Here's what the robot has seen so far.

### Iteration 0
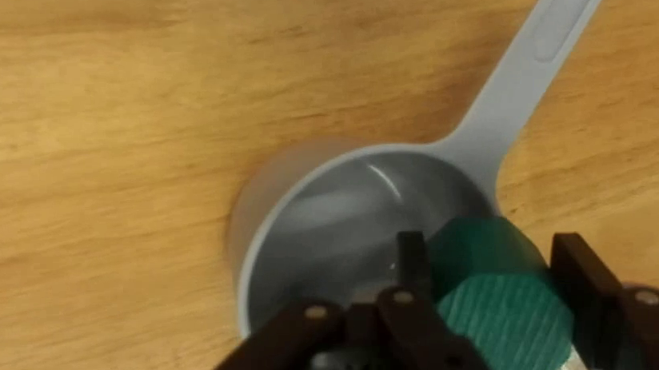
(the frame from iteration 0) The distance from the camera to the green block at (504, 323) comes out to 14.1 centimeters.
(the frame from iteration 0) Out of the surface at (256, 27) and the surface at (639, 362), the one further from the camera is the surface at (256, 27).

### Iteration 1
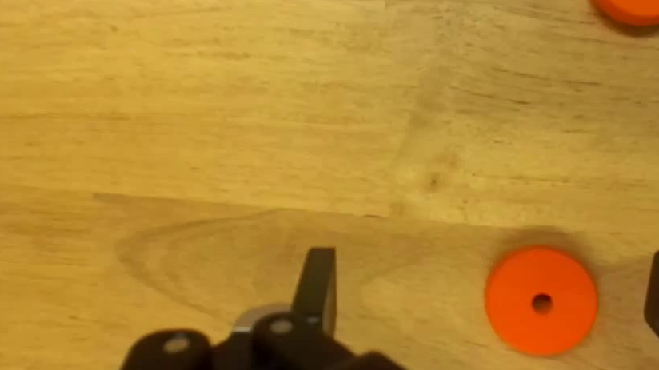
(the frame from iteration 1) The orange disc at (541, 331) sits 18.8 centimeters from the camera.
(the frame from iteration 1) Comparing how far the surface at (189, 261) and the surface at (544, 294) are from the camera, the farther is the surface at (189, 261).
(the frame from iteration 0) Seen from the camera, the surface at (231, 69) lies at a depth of 20.2 centimeters.
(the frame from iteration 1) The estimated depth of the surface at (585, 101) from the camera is 19.2 centimeters.
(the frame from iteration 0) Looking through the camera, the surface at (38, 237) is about 19.6 centimeters away.
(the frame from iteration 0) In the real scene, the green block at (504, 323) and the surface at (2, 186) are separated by 15.4 centimeters, point to point.
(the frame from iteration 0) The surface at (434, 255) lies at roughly 16.3 centimeters from the camera.
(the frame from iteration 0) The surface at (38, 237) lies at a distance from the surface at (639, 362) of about 17.7 centimeters.
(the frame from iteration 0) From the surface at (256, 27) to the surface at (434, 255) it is 9.9 centimeters.
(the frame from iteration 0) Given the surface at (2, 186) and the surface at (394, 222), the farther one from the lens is the surface at (394, 222).
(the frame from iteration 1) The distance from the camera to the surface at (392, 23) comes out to 20.6 centimeters.
